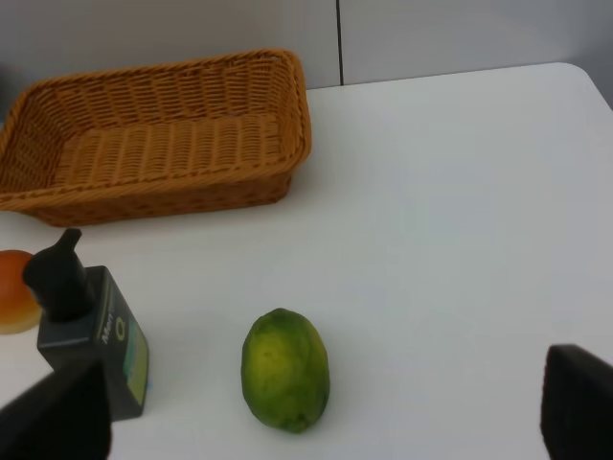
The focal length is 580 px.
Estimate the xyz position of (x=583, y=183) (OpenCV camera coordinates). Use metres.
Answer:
(0.251, -0.046, 0.525)

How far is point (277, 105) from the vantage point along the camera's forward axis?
24.41 inches

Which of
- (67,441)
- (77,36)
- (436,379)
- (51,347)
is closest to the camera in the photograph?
(67,441)

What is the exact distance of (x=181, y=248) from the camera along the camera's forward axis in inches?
20.48

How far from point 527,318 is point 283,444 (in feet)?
0.66

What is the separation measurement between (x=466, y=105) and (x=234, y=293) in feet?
1.09

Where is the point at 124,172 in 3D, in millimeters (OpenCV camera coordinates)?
(-181, -62, 582)

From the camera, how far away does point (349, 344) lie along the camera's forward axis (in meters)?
0.43

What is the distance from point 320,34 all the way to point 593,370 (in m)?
0.57

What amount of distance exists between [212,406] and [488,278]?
23.6cm

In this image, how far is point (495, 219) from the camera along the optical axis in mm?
505

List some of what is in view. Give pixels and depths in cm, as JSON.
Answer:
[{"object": "lime", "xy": [284, 368], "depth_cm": 35.6}]

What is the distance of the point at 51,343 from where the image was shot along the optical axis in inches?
13.17

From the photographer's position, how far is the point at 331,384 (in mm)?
413

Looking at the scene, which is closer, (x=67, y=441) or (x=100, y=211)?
(x=67, y=441)

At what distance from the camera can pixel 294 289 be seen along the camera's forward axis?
1.558 feet

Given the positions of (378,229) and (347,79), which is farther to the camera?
(347,79)

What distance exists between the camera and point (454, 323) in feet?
1.43
